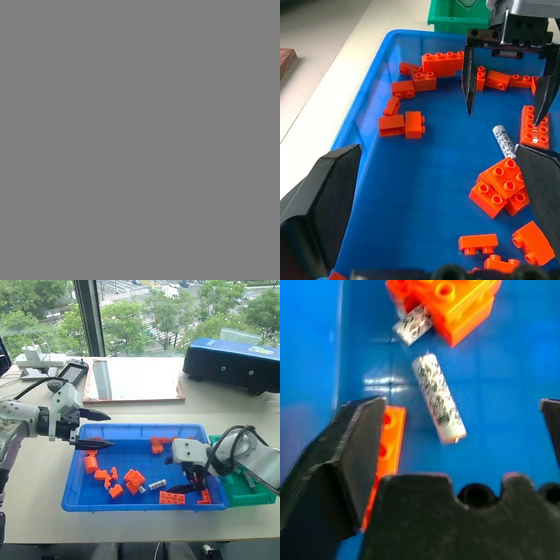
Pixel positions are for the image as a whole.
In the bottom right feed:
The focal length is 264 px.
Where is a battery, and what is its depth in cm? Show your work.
Location: (438, 397)
Endpoints: (421, 355), (456, 442)
Apparent size = √((456 − 421)² + (442 − 355)²) = 94 px
Real size ≈ 5.2 cm
Distance from the camera = focal length × real size ÷ apparent size = 264 × 5.2 ÷ 94 = 14.6 cm
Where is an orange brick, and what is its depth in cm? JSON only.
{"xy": [447, 287], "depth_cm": 13.7}
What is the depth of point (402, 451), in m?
0.154
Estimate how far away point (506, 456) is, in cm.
15.4
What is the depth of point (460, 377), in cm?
16.2
